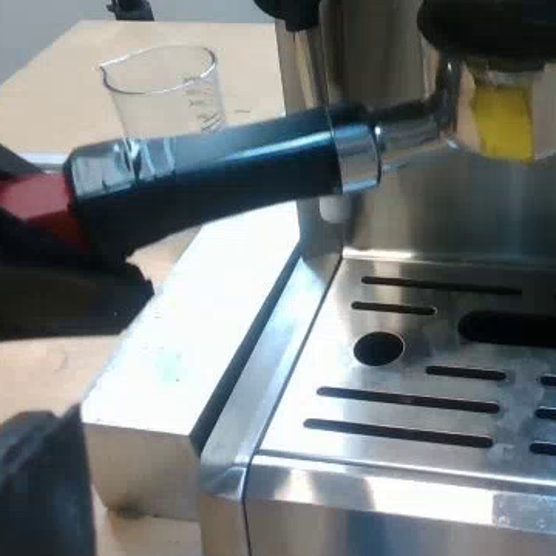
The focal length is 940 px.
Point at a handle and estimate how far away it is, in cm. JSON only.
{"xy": [139, 190], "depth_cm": 24.9}
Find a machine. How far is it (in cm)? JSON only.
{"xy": [493, 368], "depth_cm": 33.9}
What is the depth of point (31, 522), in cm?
9.0
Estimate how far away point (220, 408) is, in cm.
35.1
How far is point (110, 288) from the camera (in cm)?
25.5
